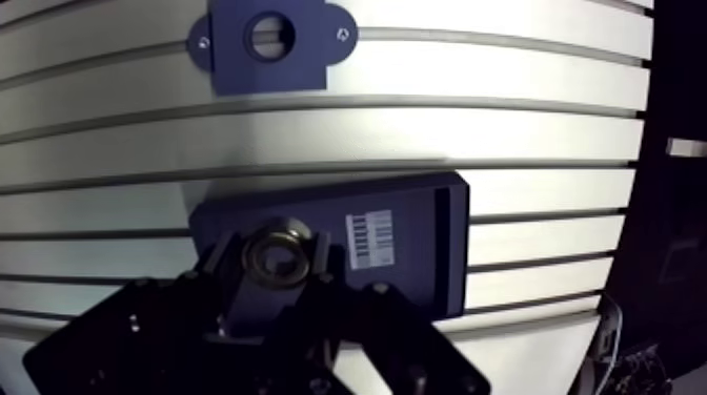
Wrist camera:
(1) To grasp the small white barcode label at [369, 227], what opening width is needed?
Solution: 3.6 cm
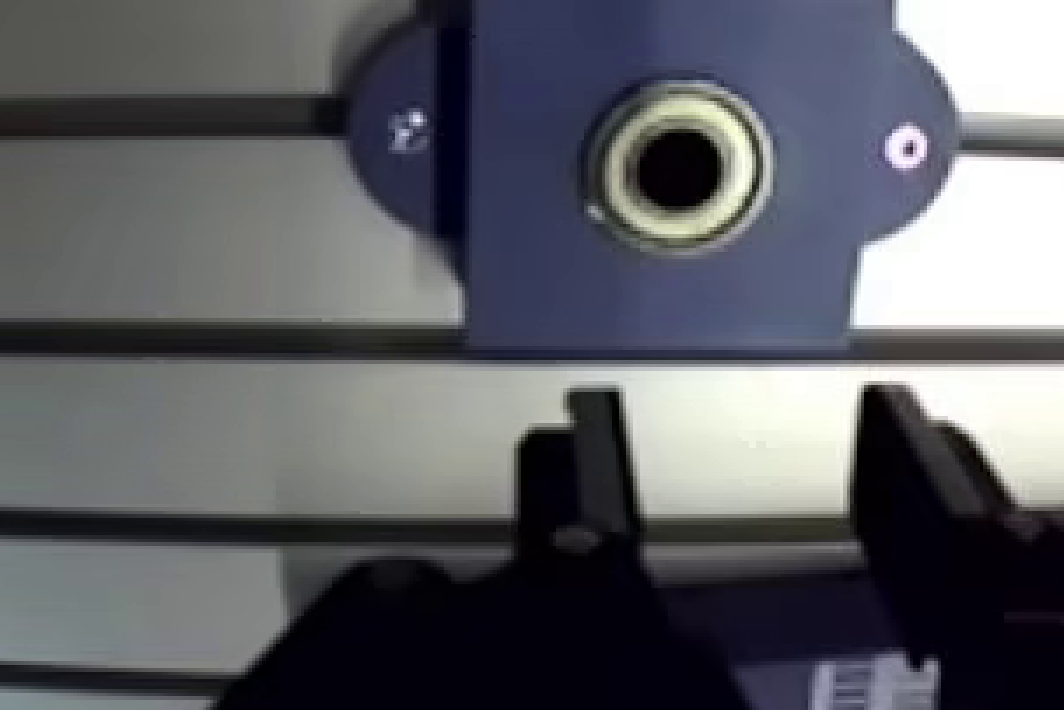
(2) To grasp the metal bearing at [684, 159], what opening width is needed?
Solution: 3.4 cm
